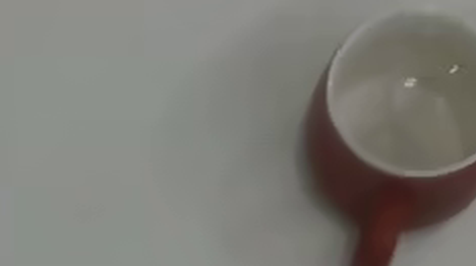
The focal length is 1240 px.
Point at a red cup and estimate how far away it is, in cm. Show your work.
Pixel: (409, 116)
Opposite edges: (329, 65), (461, 209)
Size in pixels = √((461 − 329)² + (209 − 65)²) = 195 px
True size ≈ 9.0 cm
Depth = focal length × true size / size in pixels = 1240 × 9.0 / 195 = 57.2 cm
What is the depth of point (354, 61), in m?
0.594
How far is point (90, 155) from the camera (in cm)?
65.5
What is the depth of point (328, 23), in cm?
66.1
